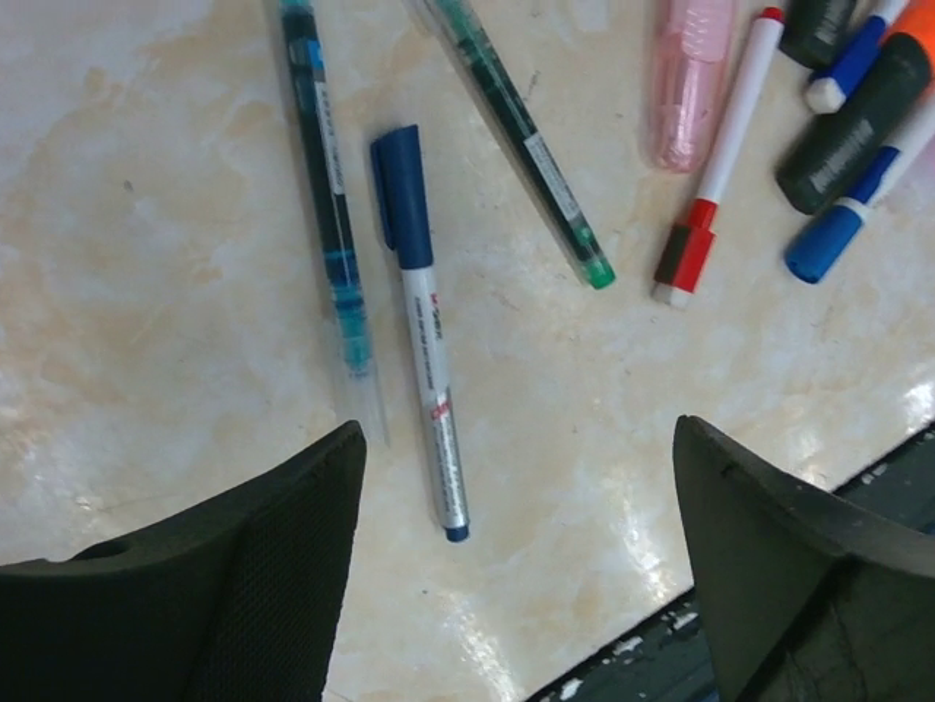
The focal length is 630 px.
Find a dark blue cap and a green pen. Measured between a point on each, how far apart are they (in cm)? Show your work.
Dark blue cap: pixel (395, 149), depth ≈ 18.2 cm
Green pen: pixel (468, 47), depth ≈ 18.5 cm
Offset in the image plane ≈ 3.7 cm
Depth offset = 18.5 − 18.2 = 0.3 cm
Straight-line distance = √(offset in the image plane² + depth offset²) = √(3.7² + 0.3²) = 3.7 cm
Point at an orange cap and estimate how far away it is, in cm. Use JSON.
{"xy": [932, 29], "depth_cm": 24.4}
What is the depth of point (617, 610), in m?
0.280
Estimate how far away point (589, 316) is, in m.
0.234
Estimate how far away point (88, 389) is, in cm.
17.5
